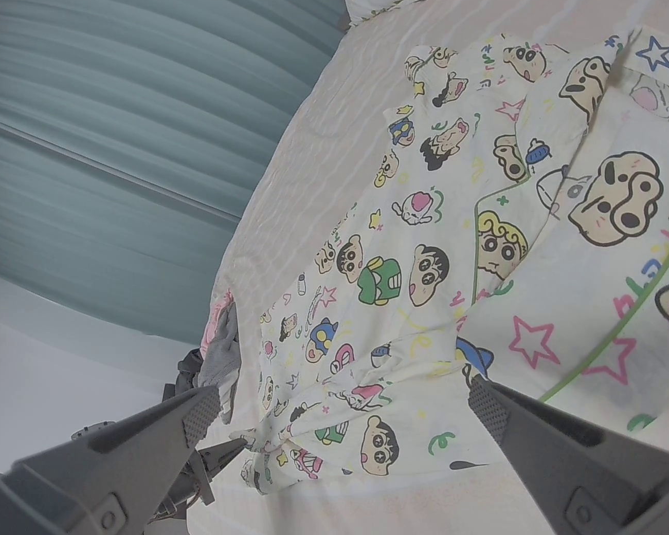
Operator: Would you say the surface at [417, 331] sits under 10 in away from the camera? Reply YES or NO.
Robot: YES
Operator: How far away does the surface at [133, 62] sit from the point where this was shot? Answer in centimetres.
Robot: Roughly 97.7 cm.
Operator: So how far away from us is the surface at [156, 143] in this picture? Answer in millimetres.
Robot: Close to 1305 mm.
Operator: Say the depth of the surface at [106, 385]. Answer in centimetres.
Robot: About 181.6 cm.
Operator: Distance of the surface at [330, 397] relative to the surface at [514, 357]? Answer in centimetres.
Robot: ~17.2 cm
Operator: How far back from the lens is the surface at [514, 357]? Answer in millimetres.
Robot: The surface at [514, 357] sits about 112 mm away.
